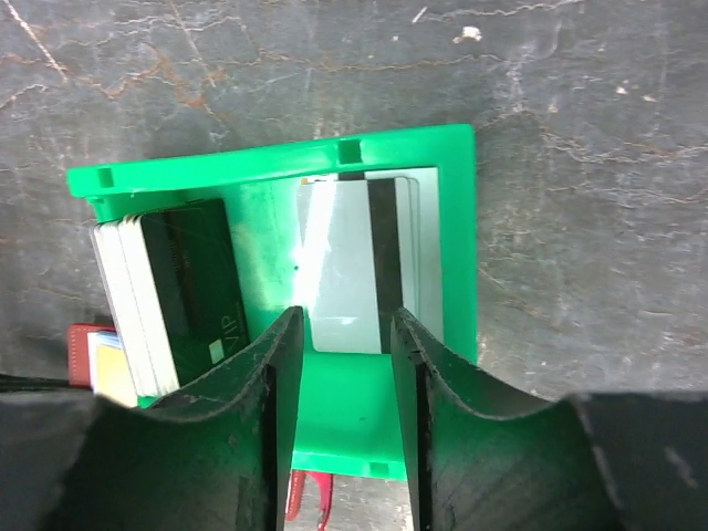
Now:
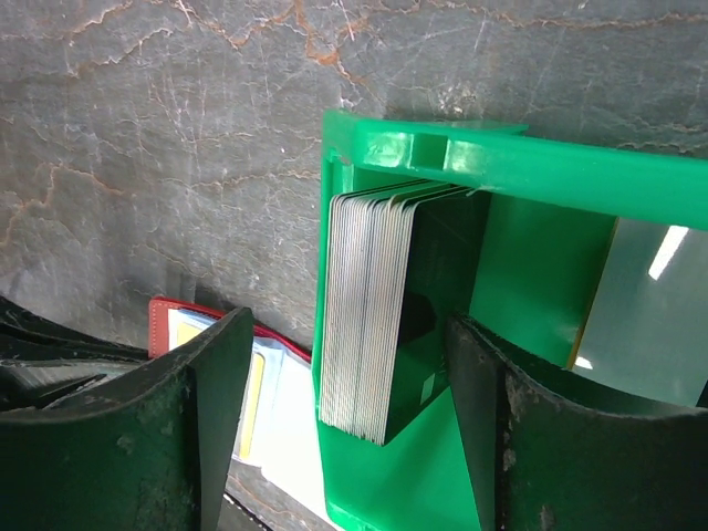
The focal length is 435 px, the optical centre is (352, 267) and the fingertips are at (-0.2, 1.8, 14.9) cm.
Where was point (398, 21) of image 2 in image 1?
[247, 71]
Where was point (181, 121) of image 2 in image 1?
[65, 165]
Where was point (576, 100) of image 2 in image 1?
[380, 118]
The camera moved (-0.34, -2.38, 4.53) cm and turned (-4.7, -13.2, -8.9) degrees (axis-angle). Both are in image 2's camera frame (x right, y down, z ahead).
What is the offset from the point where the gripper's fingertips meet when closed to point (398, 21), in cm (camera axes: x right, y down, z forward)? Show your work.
Same point in image 1: (247, 71)
Lens distortion: small
Without the rotation = (247, 71) rotated by (4.7, 13.2, 8.9) degrees = (381, 24)
Shift in x = 381 - 398 = -17 px
Pixels from centre = 381 - 352 = 29 px
Depth = (focal length * move right - pixels from centre * move ahead) / shift = (435 * (-0.34) - 29 * 4.53) / (-17) = (-147.9 - 131.37) / (-17) = -279.27 / (-17) = 16.4 cm
Right of the camera = (x - centre x) * depth / focal length = (398 - 352) * 16.4 / 435 = 1.7 cm
Down from the camera = (y - centre y) * depth / focal length = (21 - 267) * 16.4 / 435 = -9.3 cm
From the fingertips = (right, down, depth) - fingertips = (1.7, -9.3, 16.4) - (-0.2, 1.8, 14.9) = (1.9, -11.1, 1.5) cm
Between the fingers? no
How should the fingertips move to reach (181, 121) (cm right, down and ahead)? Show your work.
Same point in image 1: (65, 165)
Lens distortion: small, but there's too little parallax to triangulate reliably
Estimated depth ≈ 22.7 cm
Right of the camera = (x - centre x) * depth / focal length = (181 - 352) * 22.7 / 435 = -8.9 cm
Down from the camera = (y - centre y) * depth / focal length = (121 - 267) * 22.7 / 435 = -7.6 cm
From the fingertips = (right, down, depth) - fingertips = (-8.9, -7.6, 22.7) - (-0.2, 1.8, 14.9) = (-8.7, -9.4, 7.8) cm
Between the fingers? no
